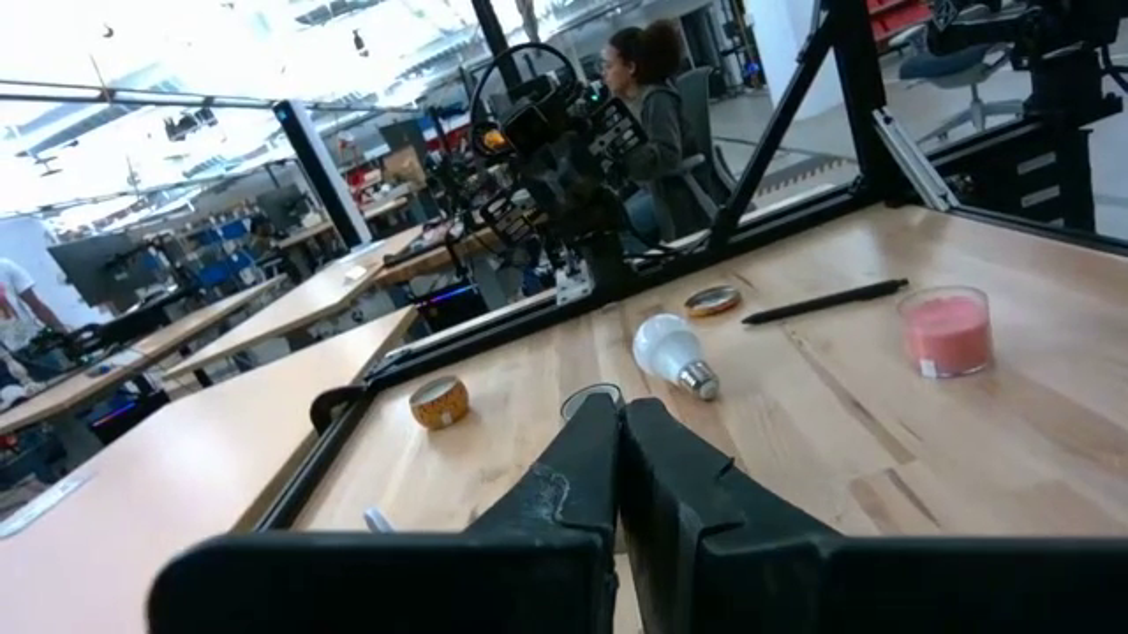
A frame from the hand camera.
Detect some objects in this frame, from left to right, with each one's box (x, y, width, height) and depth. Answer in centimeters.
- computer monitor: [48, 232, 111, 78], 369.6 cm
- computer monitor: [256, 185, 52, 46], 457.2 cm
- white light bulb: [633, 313, 86, 87], 47.7 cm
- round metal lid: [686, 285, 56, 32], 61.5 cm
- pink candle: [899, 287, 93, 92], 36.2 cm

